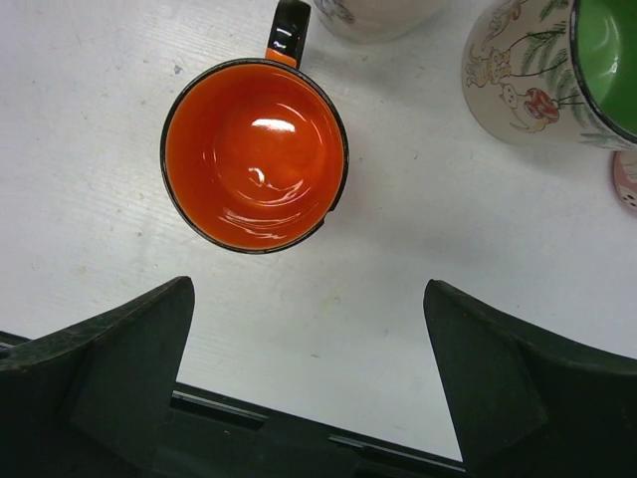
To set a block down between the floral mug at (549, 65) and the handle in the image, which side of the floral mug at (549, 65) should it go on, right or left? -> left
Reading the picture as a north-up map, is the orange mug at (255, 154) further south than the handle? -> yes
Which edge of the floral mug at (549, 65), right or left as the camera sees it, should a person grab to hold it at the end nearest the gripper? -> left
